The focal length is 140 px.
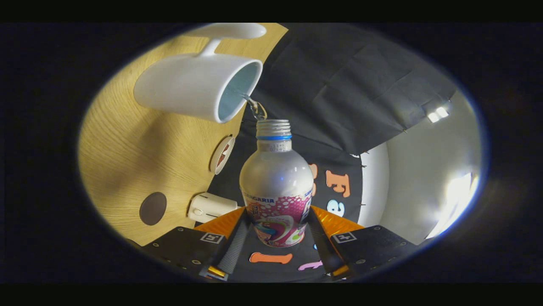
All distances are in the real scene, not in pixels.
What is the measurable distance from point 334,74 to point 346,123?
1.350ft

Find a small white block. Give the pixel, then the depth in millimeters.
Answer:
(211, 208), 446 millimeters

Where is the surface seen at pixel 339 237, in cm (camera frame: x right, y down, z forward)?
(4.2, 6.0, 7.1)

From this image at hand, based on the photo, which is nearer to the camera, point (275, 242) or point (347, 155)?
point (275, 242)

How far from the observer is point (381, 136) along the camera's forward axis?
0.863m

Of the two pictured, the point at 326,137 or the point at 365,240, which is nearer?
the point at 365,240

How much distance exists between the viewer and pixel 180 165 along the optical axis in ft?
0.806

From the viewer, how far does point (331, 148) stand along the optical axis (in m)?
1.093

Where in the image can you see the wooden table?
(127, 153)

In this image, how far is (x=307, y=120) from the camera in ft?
2.937

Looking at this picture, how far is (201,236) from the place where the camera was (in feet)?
0.226

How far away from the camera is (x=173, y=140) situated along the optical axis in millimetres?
181

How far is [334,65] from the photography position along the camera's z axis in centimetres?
51.8

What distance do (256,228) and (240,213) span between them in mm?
24

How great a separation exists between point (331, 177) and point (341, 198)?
0.235 metres

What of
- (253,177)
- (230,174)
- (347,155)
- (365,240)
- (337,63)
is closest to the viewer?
(365,240)

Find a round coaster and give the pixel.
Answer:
(222,154)

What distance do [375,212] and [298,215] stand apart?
2.201 meters

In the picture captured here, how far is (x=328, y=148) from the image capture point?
1085 mm

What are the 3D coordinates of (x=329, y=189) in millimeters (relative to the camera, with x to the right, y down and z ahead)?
(417, 272, 994)

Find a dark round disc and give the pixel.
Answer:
(152, 208)

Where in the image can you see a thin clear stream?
(253, 105)

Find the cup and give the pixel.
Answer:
(199, 87)
